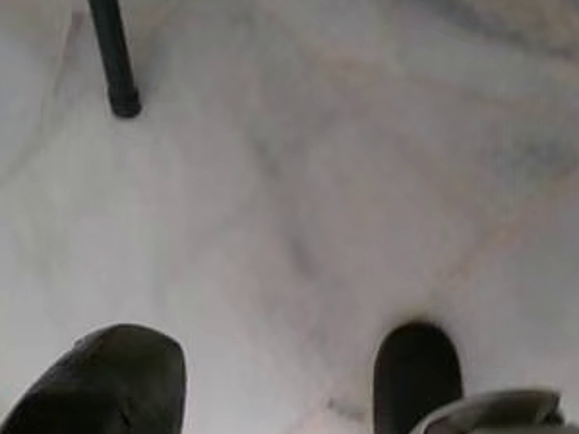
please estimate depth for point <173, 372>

about 9.5 cm

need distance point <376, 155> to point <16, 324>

about 31.7 cm

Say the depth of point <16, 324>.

about 64.8 cm

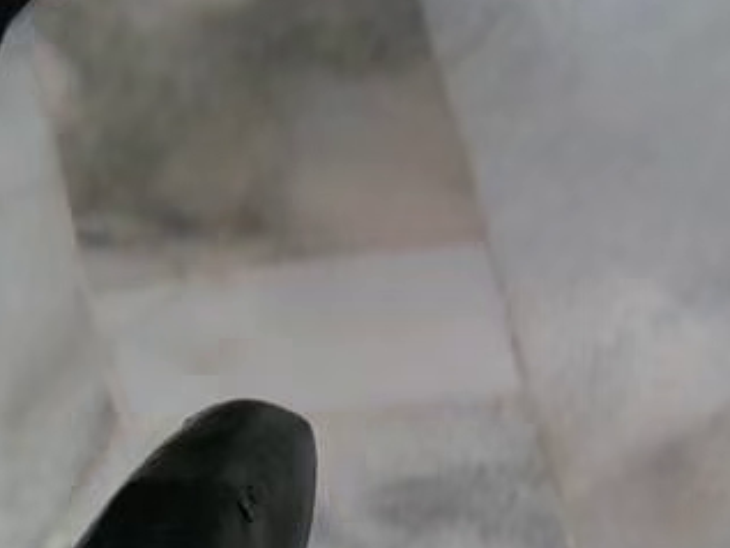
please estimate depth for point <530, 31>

about 67.7 cm

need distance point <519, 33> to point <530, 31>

about 0.8 cm

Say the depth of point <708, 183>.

about 61.9 cm

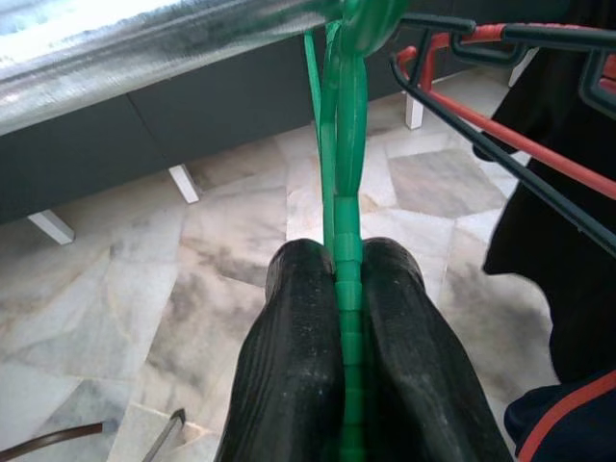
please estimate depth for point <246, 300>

about 96.1 cm

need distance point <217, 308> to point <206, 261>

about 14.5 cm

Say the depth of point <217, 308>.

about 95.9 cm

